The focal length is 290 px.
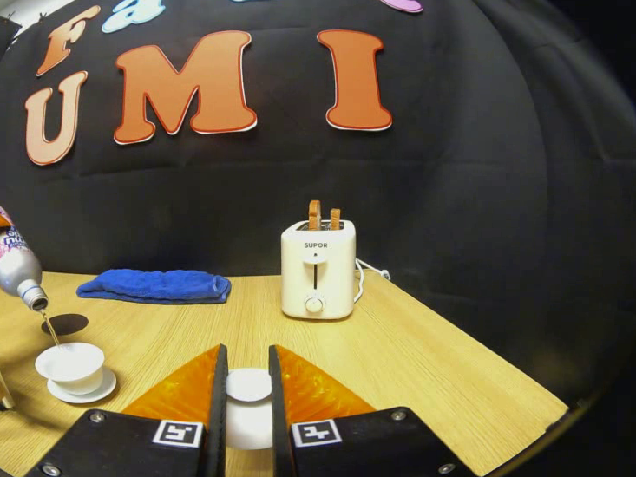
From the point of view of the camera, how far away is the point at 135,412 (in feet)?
0.228

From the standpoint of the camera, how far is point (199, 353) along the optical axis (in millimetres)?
331

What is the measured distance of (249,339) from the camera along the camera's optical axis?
1.251 ft

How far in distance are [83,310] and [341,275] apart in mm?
509

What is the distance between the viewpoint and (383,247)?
0.665 metres

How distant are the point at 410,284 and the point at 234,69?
0.722 meters

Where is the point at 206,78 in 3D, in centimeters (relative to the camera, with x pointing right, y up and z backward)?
(-23.5, 42.8, -50.9)

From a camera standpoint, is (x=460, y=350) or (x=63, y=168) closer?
(x=460, y=350)

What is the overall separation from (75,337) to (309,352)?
0.377 meters

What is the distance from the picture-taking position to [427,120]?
0.558 meters

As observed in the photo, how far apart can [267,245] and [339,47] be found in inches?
22.42

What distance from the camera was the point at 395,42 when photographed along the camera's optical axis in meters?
0.502

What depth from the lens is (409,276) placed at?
2.207 ft

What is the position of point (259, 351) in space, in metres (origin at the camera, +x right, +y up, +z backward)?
(-0.071, -0.177, -0.347)

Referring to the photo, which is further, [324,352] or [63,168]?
[63,168]

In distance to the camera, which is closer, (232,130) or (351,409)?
(351,409)

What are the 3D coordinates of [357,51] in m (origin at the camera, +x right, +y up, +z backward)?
(0.127, 0.480, -0.507)

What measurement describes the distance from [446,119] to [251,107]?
1.500 feet

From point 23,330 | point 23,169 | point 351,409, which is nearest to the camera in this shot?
point 351,409

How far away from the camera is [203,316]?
455mm

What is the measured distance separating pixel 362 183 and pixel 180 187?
0.422 metres

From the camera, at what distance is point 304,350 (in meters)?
0.350

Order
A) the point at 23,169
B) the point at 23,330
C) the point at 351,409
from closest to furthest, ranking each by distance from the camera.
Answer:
1. the point at 351,409
2. the point at 23,330
3. the point at 23,169
